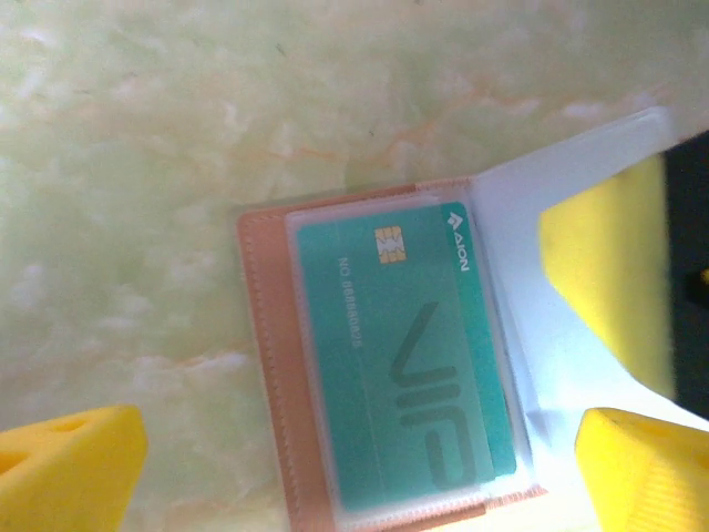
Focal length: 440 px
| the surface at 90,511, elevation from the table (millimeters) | 56 |
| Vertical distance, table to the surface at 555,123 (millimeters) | 0 |
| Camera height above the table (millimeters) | 141 |
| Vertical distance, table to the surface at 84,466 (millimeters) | 60 |
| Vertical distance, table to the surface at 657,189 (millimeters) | 87 |
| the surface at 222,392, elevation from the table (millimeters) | 0 |
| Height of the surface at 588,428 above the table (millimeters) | 53 |
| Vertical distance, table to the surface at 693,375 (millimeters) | 81 |
